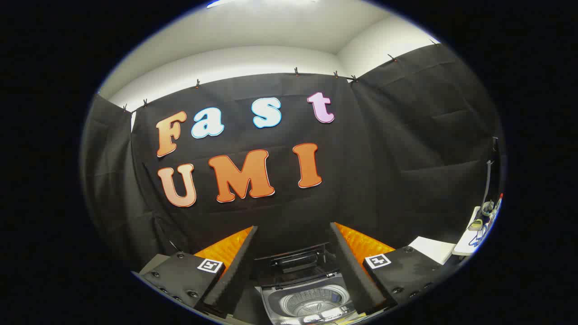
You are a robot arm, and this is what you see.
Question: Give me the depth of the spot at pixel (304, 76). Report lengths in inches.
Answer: 40.2 in.

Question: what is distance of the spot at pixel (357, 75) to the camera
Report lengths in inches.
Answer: 45.8 in.

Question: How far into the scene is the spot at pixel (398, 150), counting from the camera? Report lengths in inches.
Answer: 33.3 in.

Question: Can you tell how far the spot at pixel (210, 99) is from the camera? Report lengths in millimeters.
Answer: 843 mm.

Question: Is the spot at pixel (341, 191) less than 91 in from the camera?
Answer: Yes.

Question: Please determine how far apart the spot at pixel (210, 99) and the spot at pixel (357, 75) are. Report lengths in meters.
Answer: 1.442 m.

